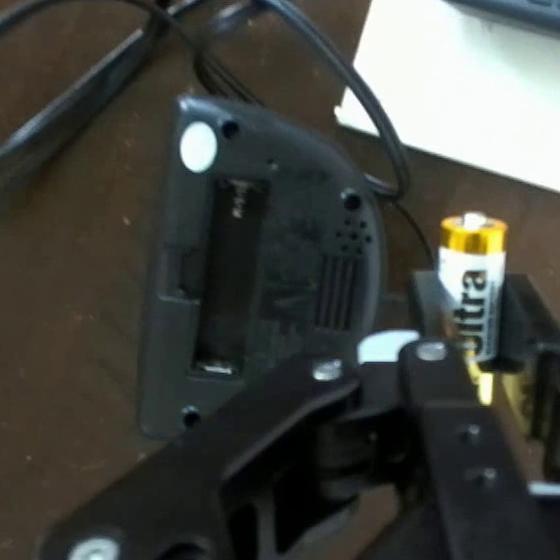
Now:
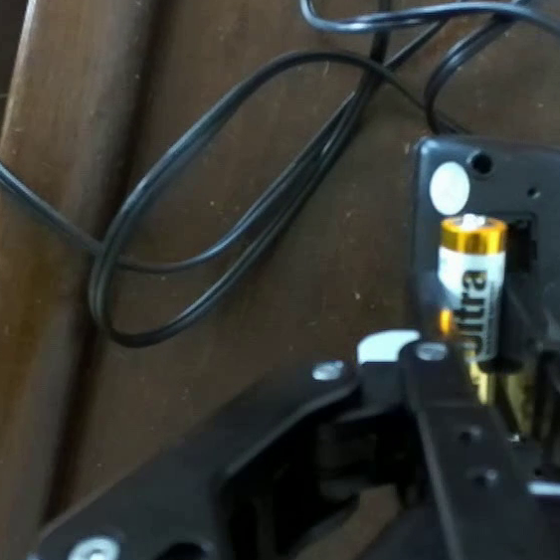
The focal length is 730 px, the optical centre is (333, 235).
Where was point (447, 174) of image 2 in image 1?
[197, 134]
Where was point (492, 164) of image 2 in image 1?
[239, 131]
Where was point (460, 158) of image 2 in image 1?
[211, 120]
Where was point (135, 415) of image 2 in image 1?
out of view
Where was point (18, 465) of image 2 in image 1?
out of view
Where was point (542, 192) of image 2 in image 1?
[279, 164]
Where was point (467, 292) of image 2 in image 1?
moved
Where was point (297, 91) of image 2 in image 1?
[93, 13]
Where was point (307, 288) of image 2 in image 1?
[80, 205]
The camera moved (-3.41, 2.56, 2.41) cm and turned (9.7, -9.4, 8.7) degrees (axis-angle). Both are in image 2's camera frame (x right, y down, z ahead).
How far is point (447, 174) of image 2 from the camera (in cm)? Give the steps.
Same point in image 1: (197, 134)
Lens distortion: small
Without the rotation = (197, 134) rotated by (-9.7, 9.4, -8.7) degrees = (315, 271)
Shift in x = 315 - 447 = -132 px
Pixels from centre = 315 - 333 = -18 px
Depth = (focal length × move right - pixels from centre × move ahead) / shift = (730 × (-3.41) - (-18) × 2.41) / (-132) = (-2489.3 - (-43.38)) / (-132) = -2445.92 / (-132) = 18.5 cm
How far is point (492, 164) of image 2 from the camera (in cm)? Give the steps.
Same point in image 1: (239, 131)
Lens distortion: small
Without the rotation = (239, 131) rotated by (-9.7, 9.4, -8.7) degrees = (354, 262)
Shift in x = 354 - 492 = -138 px
Pixels from centre = 354 - 333 = 21 px
Depth = (focal length × move right - pixels from centre × move ahead) / shift = (730 × (-3.41) - 21 × 2.41) / (-138) = (-2489.3 - 50.61) / (-138) = -2539.91 / (-138) = 18.4 cm
